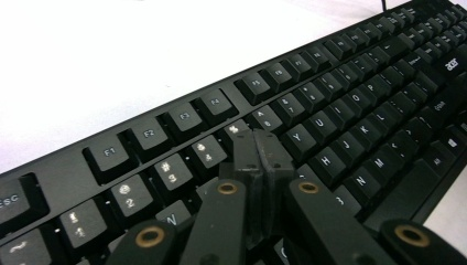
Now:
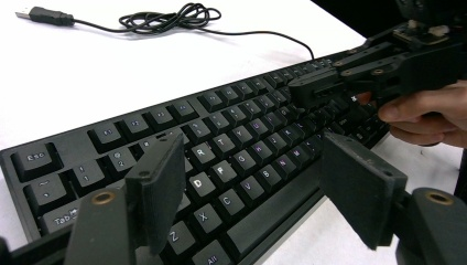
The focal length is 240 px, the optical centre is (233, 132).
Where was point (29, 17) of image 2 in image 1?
out of view
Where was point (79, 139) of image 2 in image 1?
[72, 163]
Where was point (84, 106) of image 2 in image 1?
[83, 102]
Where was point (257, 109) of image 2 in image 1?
[319, 96]
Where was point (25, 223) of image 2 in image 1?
out of view
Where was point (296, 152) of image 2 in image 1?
[379, 162]
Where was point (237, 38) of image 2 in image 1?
out of view
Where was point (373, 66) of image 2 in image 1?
out of view
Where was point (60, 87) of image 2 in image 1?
[51, 76]
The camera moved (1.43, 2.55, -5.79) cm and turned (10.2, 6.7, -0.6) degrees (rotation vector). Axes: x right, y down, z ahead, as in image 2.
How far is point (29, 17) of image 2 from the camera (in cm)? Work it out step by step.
Match in image 1: out of view, so can't triangulate
Depth by eye ≈ 22.9 cm
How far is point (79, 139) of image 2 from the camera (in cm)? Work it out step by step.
Match in image 1: (72, 163)
Lens distortion: small
Without the rotation = (72, 163) rotated by (-10.2, -6.7, 0.6) degrees = (19, 211)
Disparity in y = 211 − 139 = 72 px
Pixels from centre = 211 − 132 = 79 px
Depth = (focal length × move down − pixels from centre × move ahead) / disparity = (240 × 2.55 − 79 × (-5.79)) / 72 = (612 − (-457.41)) / 72 = 1069.41 / 72 = 14.9 cm
